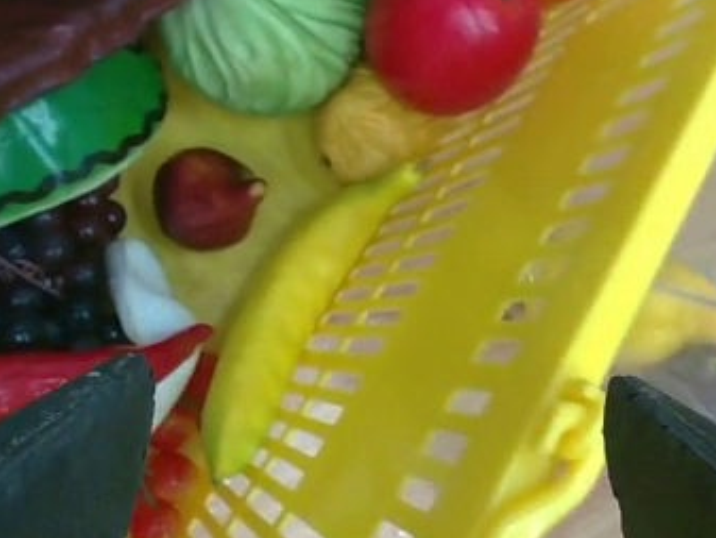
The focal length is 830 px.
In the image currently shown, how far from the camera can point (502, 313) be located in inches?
10.62

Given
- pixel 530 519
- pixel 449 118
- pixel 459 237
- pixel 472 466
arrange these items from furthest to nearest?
pixel 449 118
pixel 459 237
pixel 472 466
pixel 530 519

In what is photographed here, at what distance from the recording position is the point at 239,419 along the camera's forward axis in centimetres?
36.2

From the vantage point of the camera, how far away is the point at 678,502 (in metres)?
0.11

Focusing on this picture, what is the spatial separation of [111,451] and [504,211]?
0.22 m

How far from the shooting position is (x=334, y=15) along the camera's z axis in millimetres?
379

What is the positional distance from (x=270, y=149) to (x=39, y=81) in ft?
0.48

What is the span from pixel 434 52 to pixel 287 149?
10.7 cm

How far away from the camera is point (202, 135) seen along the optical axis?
0.42m

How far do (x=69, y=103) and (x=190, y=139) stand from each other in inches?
3.42

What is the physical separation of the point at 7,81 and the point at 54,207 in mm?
73

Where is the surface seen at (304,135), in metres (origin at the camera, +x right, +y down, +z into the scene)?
(-0.027, -0.070, 0.435)

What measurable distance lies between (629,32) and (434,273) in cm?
12.4

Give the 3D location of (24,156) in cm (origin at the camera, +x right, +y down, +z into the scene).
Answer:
(-13.3, -4.5, 33.3)

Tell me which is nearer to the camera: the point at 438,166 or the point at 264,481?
the point at 264,481

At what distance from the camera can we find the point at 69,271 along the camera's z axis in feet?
1.16

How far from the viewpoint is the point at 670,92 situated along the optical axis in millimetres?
270

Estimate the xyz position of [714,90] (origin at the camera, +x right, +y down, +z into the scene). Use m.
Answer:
(0.110, -0.055, 0.253)

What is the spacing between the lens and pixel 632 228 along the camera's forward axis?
0.775ft

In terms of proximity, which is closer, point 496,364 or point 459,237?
point 496,364

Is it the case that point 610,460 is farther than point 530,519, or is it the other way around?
point 530,519

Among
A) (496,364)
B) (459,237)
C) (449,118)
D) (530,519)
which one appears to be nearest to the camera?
(530,519)

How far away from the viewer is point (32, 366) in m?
0.30
